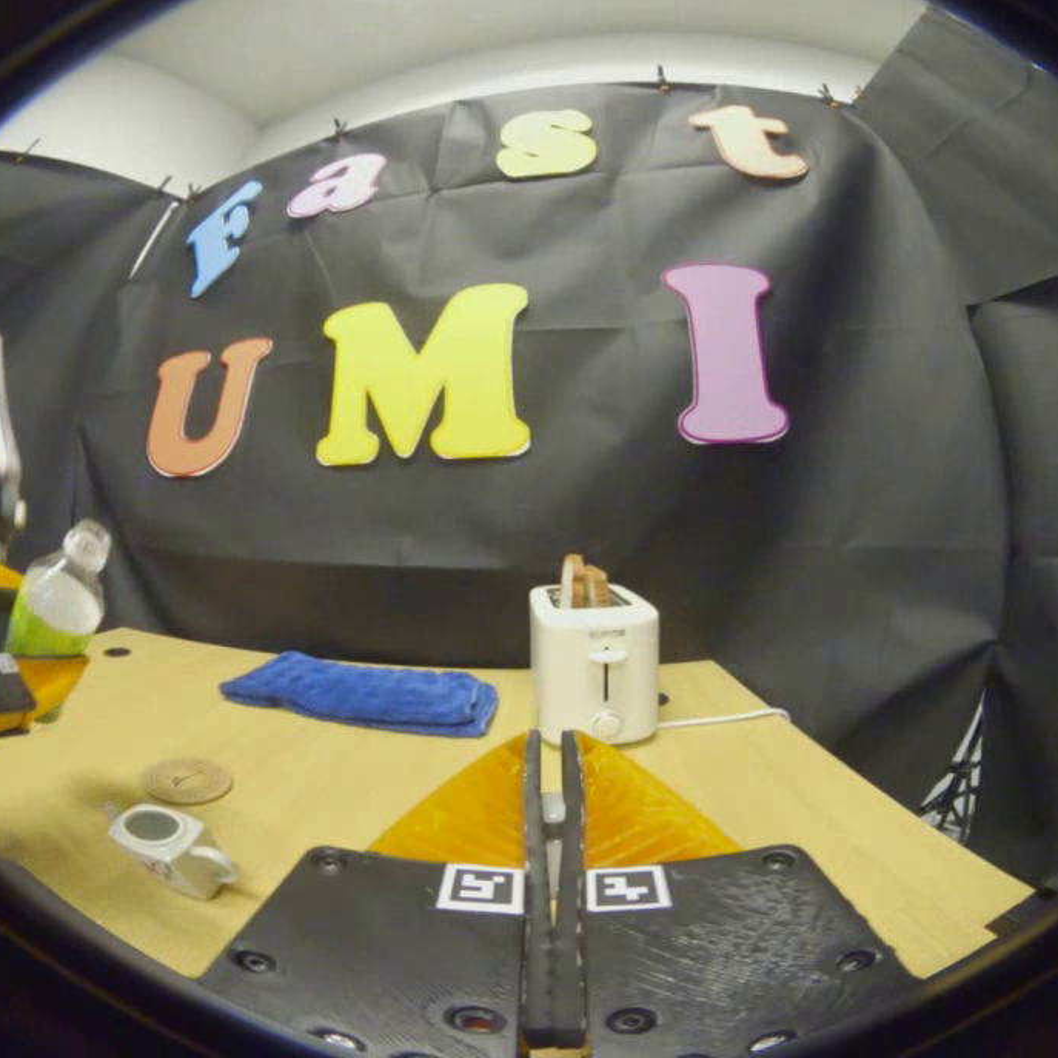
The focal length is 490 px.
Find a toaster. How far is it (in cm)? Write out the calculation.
Position in the image: (593, 661)
Edge pixels: (532, 663), (656, 663)
Apparent size = 656 - 532 = 124 px
True size ≈ 12.3 cm
Distance = focal length × true size / apparent size = 490 × 12.3 / 124 = 48.6 cm
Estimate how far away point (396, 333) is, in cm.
73.7
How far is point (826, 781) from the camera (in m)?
0.332
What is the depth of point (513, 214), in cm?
72.9
